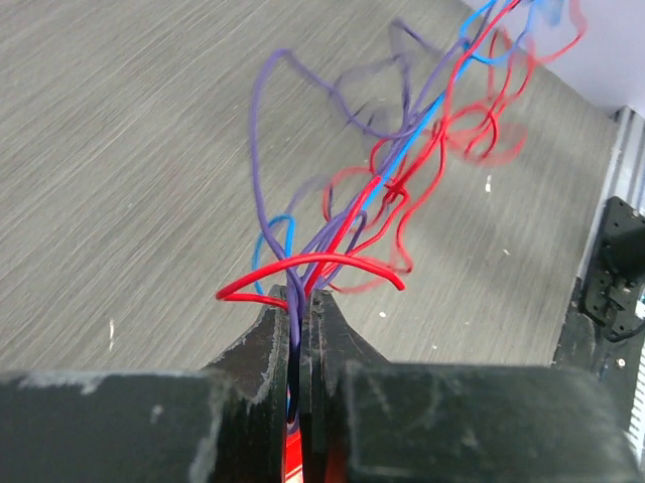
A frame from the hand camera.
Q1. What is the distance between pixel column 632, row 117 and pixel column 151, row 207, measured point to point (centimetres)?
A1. About 75.2 centimetres.

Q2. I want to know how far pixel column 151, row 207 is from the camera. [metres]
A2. Roughly 0.384 metres.

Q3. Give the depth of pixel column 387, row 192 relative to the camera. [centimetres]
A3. Around 48.2 centimetres.

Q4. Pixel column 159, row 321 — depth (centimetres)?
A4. Somewhere near 35.2 centimetres.

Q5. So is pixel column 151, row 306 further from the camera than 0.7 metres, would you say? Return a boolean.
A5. False

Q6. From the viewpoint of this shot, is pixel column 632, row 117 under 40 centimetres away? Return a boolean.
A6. False

